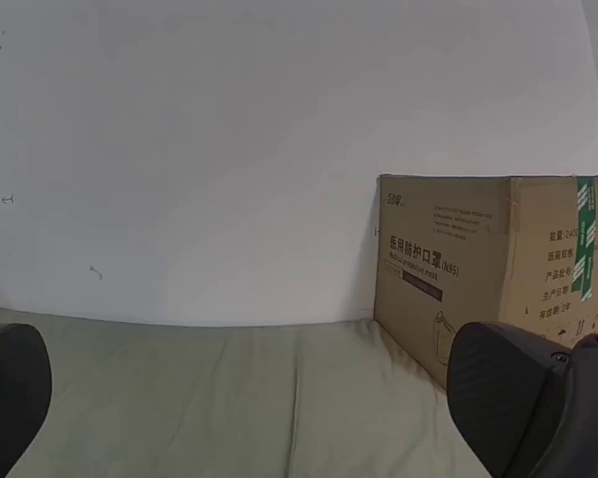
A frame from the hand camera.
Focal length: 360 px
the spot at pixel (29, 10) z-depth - 792 mm
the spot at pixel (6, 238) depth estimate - 927 mm
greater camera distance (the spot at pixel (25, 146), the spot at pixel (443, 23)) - the spot at pixel (443, 23)
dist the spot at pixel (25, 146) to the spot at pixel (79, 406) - 834 mm
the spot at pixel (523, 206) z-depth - 598 mm
